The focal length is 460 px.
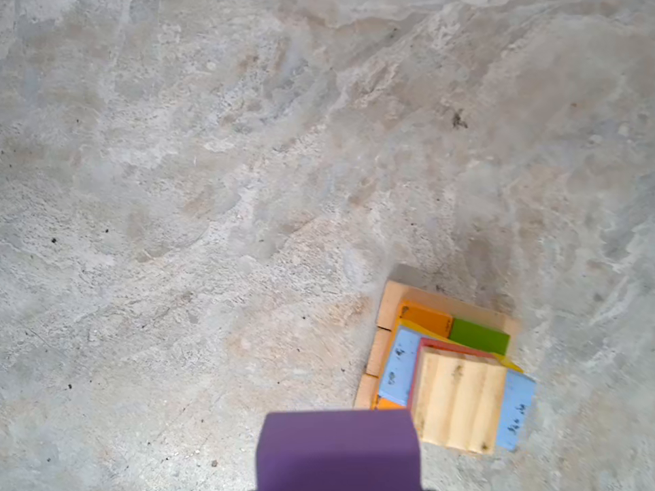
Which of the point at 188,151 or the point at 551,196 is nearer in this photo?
the point at 551,196

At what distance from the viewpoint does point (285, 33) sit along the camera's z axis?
0.902 feet

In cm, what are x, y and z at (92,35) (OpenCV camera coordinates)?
(-14.2, -11.8, 28.6)

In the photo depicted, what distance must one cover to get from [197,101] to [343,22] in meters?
0.10

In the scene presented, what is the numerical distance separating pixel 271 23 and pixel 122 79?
0.10 metres

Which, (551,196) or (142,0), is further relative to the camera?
(142,0)

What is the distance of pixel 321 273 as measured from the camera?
0.27 meters

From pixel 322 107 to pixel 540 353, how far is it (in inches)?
7.24

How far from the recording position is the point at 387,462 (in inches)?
3.21

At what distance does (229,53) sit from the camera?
278 mm

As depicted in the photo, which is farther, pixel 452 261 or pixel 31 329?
pixel 31 329

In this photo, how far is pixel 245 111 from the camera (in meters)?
0.28

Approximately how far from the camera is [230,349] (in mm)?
274

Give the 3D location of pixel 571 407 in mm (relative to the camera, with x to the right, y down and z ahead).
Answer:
(140, 87, 255)

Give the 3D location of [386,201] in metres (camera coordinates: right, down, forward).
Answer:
(0.034, -0.023, 0.267)

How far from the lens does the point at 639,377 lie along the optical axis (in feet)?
0.83

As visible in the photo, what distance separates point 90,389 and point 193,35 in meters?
0.21

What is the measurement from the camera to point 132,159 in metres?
0.28

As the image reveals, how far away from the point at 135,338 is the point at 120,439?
0.190ft

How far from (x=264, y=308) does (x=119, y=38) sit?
17.6cm

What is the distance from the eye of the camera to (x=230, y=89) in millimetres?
277
